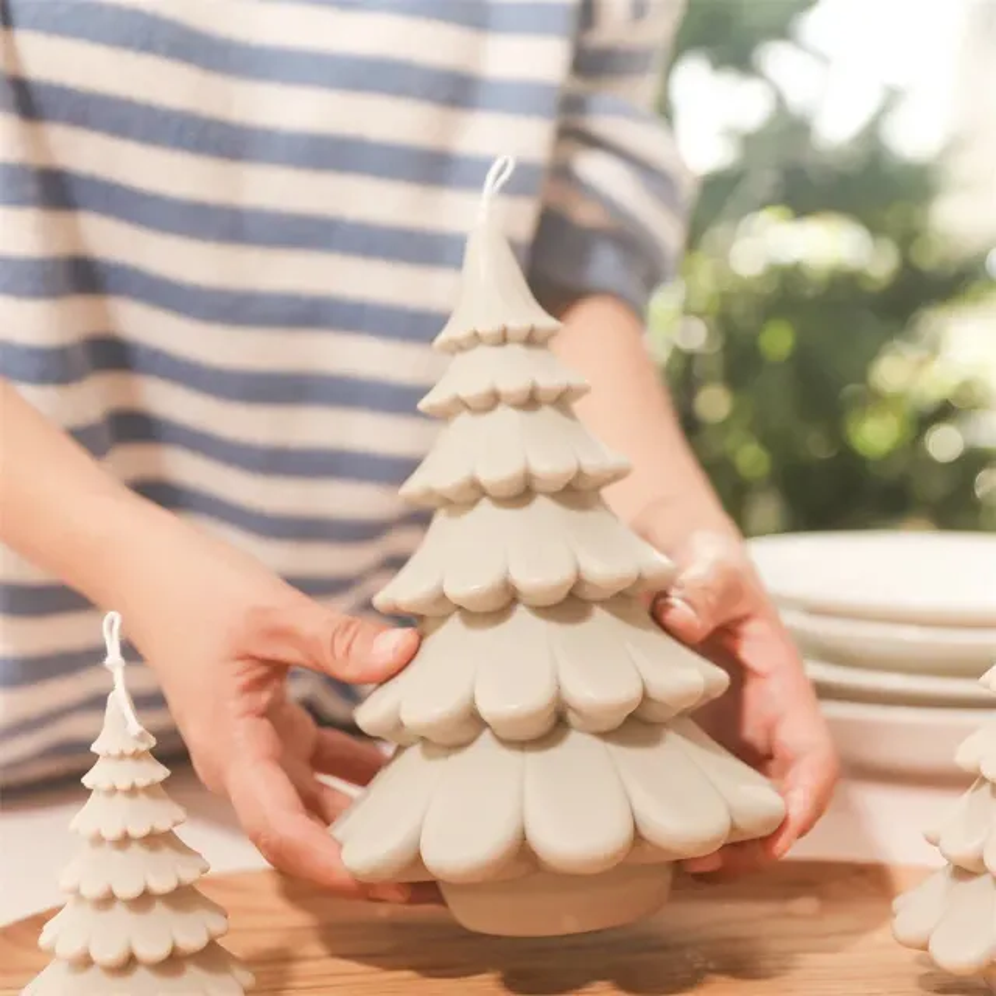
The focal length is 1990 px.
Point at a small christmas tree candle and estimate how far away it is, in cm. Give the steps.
Pixel: (537, 659)
Edges: (500, 161), (568, 932)
Size in the image = sqrt((568 - 500)^2 + (932 - 161)^2) = 774 px
Actual size ≈ 21.5 cm
Depth = focal length * actual size / size in the image = 1990 * 21.5 / 774 = 55.3 cm
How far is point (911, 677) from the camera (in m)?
0.743
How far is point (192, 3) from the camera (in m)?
0.721
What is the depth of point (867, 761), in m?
0.743
